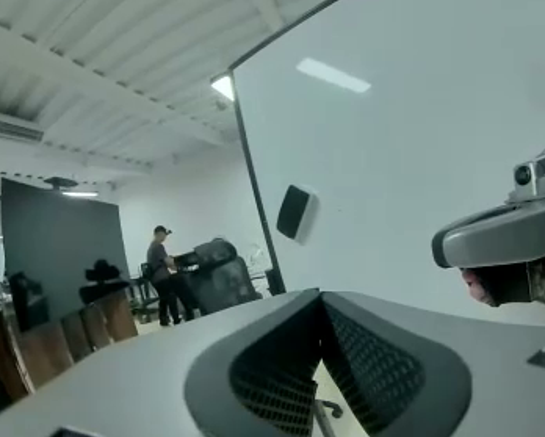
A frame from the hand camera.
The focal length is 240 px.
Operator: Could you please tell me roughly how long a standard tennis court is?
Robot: A standard tennis court is about 23.8 metres (78 feet) long.
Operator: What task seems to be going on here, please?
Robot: Possibly wiping a whiteboard, but it's unclear.
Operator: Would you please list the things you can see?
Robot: Whiteboard, dark eraser-like object, person in a cap, chairs, dark panel, ceiling lights, gripper.
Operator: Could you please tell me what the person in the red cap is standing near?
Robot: The cap is dark, not red.
Operator: How far is the spot at pixel column 342, row 0 to the whiteboard located at column 453, row 69 in mm?
Robot: 309
Operator: Give an estimate of the distance between the spot at pixel column 480, row 240 and the spot at pixel column 213, row 180. [mm]
Robot: 4191
